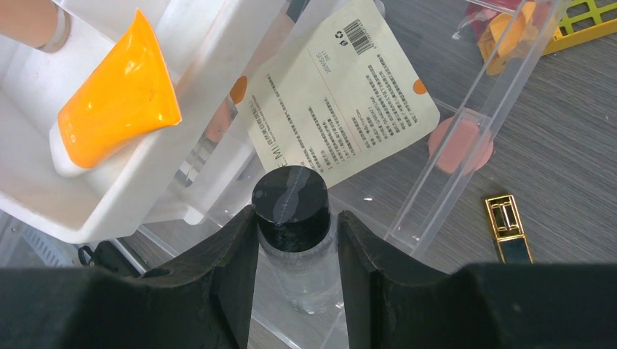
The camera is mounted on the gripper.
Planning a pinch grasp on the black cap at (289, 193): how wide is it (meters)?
0.028 meters
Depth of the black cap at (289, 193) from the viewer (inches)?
4.9 inches
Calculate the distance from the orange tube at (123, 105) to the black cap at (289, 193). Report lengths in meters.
0.082 meters
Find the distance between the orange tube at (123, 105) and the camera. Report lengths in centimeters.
13.4 centimeters
